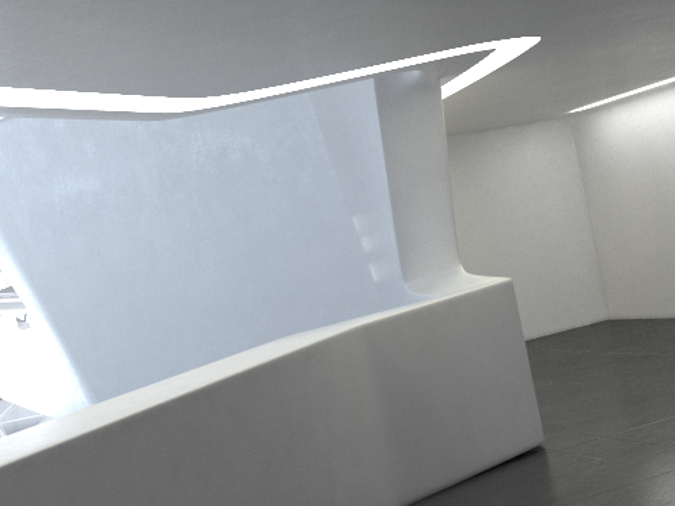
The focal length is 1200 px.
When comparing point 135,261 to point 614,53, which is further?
point 135,261

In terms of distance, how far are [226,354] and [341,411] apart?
8.81 meters

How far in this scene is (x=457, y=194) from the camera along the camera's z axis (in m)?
21.3

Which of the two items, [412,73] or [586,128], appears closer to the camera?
[412,73]

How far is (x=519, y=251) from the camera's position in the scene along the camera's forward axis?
2169 centimetres

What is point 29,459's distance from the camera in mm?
6181

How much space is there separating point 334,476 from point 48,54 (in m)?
4.27

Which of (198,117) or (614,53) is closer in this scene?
(614,53)

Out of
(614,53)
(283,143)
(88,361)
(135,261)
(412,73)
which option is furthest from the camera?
(88,361)

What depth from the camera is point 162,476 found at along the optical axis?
23.8 ft

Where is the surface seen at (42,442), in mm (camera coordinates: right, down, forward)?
(-1590, 1027, 6532)

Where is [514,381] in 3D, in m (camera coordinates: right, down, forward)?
(1.74, 1.27, 11.81)

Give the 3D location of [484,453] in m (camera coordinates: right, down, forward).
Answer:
(1.39, 1.91, 11.39)

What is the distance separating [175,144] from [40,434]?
1188cm

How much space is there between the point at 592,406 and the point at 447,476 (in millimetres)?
3270

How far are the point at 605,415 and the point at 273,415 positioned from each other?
5.42 m

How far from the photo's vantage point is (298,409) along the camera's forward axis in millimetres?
9122

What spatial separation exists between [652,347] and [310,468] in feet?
31.3

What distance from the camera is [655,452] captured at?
10.7 meters

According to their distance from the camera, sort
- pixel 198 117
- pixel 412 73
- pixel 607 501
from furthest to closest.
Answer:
pixel 198 117, pixel 412 73, pixel 607 501

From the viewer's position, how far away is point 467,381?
37.3ft

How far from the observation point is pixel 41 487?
6.22 m

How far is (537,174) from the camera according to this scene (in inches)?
864
